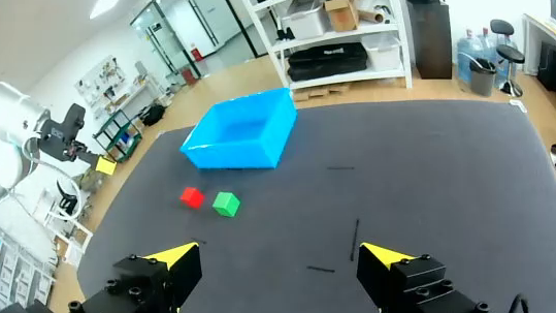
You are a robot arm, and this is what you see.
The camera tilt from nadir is 51°.
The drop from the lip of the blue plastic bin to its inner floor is 71 millimetres.
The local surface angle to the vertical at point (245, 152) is 2°.
